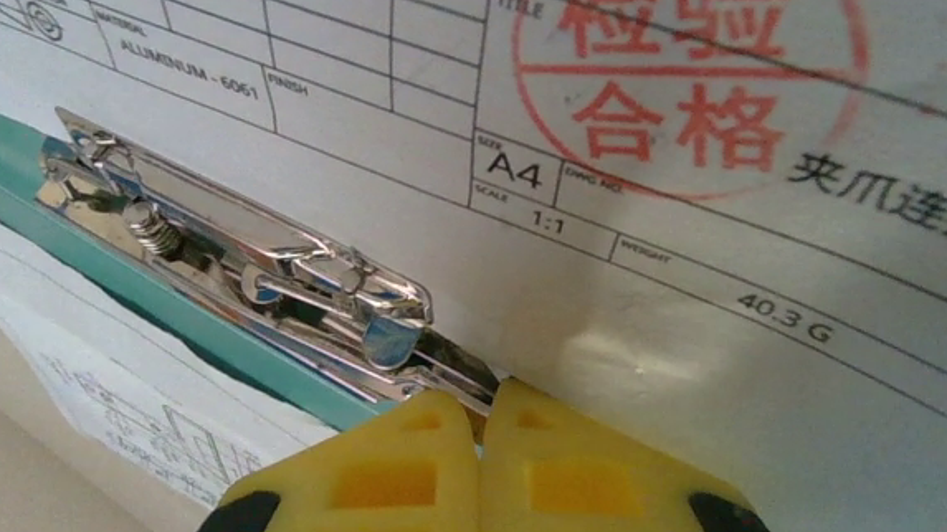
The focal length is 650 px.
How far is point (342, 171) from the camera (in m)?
0.075
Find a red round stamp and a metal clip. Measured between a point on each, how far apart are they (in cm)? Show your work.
Red round stamp: pixel (693, 53), depth ≈ 4.6 cm
Metal clip: pixel (354, 319), depth ≈ 9.8 cm
Difference in the image plane ≈ 4.5 cm
Depth difference = 9.8 - 4.6 = 5.2 cm
Distance = √(difference in the image plane² + depth difference²) = √(4.5² + 5.2²) = 6.9 cm
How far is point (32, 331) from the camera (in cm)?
24.1
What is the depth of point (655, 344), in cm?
6.9
